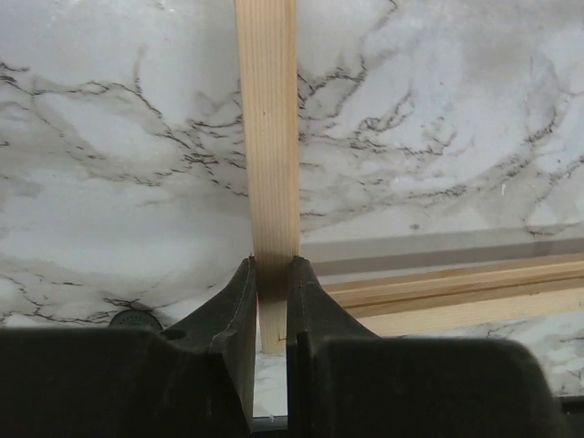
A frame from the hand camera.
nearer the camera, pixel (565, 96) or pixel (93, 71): Pixel (93, 71)
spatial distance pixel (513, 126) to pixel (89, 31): 192 millimeters
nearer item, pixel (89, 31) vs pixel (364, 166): Pixel (89, 31)
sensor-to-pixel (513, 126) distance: 174 millimeters
